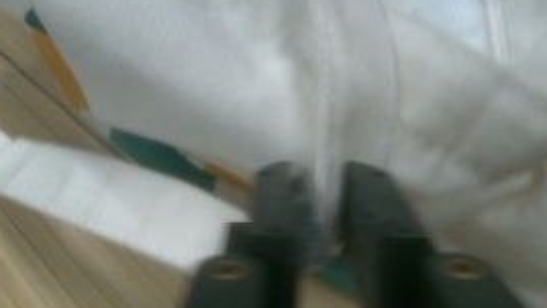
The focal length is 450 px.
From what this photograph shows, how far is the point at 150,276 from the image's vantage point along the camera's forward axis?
202 mm

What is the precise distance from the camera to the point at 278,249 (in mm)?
75

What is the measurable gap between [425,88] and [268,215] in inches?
2.53

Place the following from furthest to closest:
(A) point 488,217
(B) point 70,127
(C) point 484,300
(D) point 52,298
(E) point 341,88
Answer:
(B) point 70,127, (D) point 52,298, (A) point 488,217, (E) point 341,88, (C) point 484,300

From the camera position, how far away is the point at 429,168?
0.124 metres

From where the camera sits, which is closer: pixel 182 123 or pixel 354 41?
pixel 354 41

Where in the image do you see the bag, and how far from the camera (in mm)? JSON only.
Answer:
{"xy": [182, 45], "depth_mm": 122}

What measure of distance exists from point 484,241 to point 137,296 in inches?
5.70

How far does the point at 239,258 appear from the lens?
7.1cm

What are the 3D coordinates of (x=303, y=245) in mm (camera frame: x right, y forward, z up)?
(5, 78, -16)

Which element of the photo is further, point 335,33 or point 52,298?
point 52,298

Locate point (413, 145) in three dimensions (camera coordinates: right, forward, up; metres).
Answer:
(0.039, 0.125, 0.002)

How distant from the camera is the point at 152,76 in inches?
5.02

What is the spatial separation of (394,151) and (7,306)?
0.620 ft

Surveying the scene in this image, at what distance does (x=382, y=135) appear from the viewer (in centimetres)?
12.1

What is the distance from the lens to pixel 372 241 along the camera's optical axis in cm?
7.5

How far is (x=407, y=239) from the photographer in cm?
7.2
